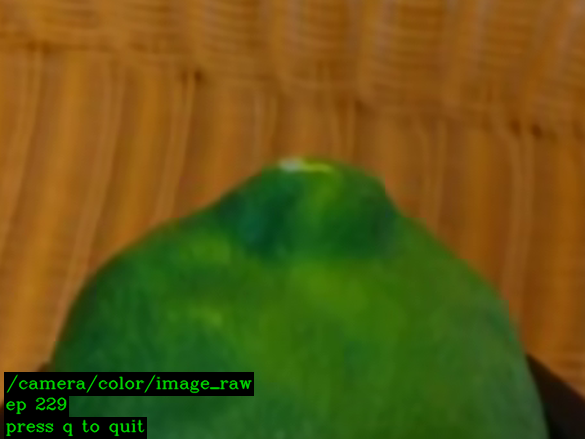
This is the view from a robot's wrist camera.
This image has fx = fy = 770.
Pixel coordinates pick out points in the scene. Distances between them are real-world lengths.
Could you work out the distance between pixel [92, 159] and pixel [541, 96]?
14.1 centimeters
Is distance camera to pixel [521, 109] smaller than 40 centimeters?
yes
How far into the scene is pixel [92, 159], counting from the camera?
24.2 centimeters
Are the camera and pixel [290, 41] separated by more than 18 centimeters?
yes
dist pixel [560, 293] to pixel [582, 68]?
6.8 centimeters
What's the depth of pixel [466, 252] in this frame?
24.1 centimeters
